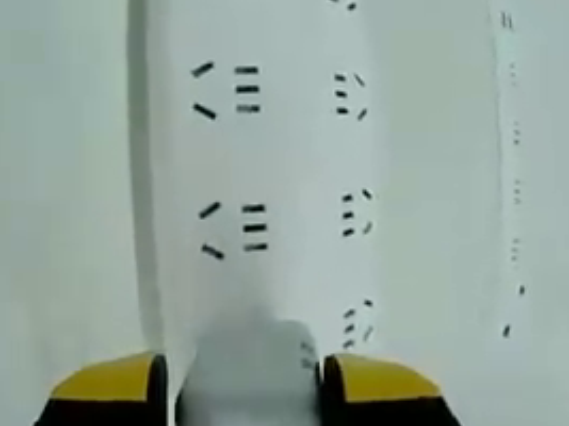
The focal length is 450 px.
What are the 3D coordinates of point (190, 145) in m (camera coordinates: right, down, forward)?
(-0.029, -0.021, 0.137)

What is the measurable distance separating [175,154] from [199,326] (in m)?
0.056

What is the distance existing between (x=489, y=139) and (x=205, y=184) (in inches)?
8.19

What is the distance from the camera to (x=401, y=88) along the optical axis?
0.219m

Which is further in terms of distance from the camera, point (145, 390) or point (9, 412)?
point (9, 412)

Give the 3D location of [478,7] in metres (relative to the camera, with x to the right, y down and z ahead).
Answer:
(0.134, -0.134, 0.262)

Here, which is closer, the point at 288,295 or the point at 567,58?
the point at 288,295

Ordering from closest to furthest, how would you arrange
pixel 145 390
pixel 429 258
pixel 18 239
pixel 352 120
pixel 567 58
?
pixel 145 390 < pixel 18 239 < pixel 352 120 < pixel 429 258 < pixel 567 58

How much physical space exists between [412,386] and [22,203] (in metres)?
0.127

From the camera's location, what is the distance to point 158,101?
13.9cm

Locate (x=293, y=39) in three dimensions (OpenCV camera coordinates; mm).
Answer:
(4, -60, 149)

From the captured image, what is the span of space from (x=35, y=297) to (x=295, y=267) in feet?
0.295

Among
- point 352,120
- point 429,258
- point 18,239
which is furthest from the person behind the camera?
point 429,258

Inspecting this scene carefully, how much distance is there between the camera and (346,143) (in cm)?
16.5

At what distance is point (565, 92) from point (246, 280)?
369 mm

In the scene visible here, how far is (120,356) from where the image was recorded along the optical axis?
6.00 inches

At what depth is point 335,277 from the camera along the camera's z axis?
0.539ft

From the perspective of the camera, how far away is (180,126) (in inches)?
5.37

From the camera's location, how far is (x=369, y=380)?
9.7cm

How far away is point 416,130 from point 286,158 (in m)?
0.106

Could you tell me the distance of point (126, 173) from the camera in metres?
0.149

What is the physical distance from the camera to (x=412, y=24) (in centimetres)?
22.3
